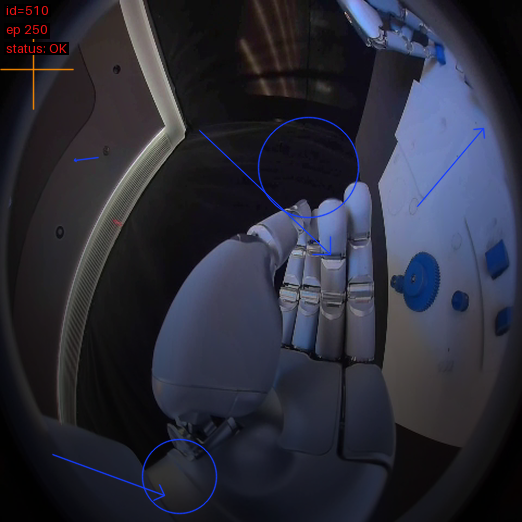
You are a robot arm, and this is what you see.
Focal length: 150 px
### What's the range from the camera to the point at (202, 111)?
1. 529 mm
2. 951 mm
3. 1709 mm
2.

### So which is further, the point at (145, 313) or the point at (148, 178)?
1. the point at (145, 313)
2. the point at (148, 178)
2.

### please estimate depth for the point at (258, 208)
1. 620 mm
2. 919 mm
1.

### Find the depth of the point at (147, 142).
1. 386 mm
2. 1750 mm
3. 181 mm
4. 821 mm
4.

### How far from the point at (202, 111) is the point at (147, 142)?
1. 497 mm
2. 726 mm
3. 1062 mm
1.

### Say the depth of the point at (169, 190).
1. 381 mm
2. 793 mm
2.

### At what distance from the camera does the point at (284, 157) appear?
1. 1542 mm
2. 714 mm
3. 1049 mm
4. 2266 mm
2.

